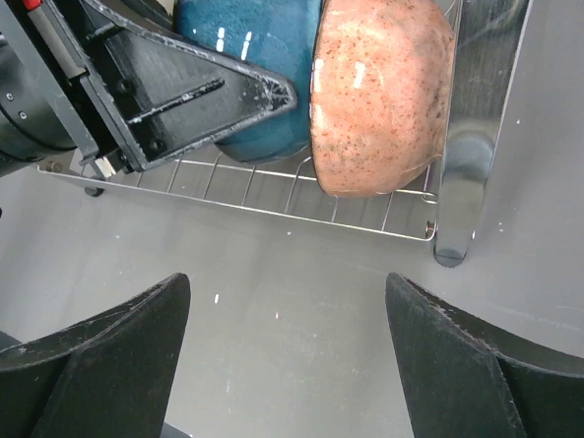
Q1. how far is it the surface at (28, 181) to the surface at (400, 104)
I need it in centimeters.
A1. 49.0 cm.

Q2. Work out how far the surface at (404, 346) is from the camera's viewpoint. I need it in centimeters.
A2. 12.3 cm.

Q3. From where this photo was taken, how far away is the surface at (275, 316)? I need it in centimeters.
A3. 32.8 cm.

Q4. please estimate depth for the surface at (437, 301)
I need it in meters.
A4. 0.111 m.

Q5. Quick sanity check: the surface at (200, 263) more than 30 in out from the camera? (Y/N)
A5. N.

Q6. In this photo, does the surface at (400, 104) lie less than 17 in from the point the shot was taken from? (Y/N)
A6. Y.

